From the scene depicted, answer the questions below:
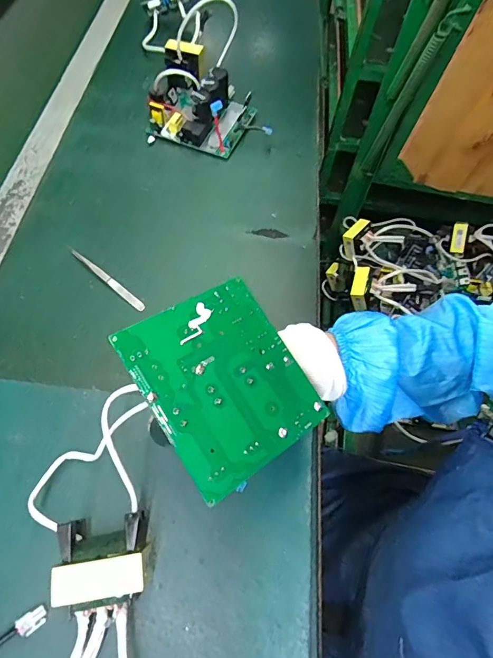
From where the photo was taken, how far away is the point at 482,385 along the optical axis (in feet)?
1.182

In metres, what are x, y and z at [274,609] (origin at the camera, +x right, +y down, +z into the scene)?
(0.023, 0.232, 0.335)

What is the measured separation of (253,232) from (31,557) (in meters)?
0.426

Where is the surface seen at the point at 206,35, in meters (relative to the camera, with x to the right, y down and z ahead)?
(-0.075, -0.542, 0.747)

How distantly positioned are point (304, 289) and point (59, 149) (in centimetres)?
41.7

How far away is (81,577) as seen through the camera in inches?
11.36

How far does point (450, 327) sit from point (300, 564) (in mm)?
251

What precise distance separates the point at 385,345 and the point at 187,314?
0.177m

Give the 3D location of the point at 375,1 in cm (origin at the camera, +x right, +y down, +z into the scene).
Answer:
(18.7, -47.5, 58.8)

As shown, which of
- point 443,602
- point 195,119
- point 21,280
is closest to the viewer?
point 443,602

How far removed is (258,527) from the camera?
367 mm

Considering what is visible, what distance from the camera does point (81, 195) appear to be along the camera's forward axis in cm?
55.6

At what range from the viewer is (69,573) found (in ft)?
0.949

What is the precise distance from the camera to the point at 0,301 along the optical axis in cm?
47.4

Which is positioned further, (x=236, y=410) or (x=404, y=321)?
(x=404, y=321)

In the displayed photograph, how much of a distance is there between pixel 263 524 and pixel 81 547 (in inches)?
6.06

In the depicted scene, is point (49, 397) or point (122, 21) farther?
point (122, 21)

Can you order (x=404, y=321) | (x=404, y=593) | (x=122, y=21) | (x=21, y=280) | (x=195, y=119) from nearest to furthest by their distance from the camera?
1. (x=404, y=593)
2. (x=404, y=321)
3. (x=21, y=280)
4. (x=195, y=119)
5. (x=122, y=21)

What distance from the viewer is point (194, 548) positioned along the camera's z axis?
1.167 feet

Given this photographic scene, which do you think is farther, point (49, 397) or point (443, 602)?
point (49, 397)

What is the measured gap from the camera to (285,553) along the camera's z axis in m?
0.355

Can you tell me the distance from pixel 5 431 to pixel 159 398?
214mm

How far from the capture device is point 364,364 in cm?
35.9
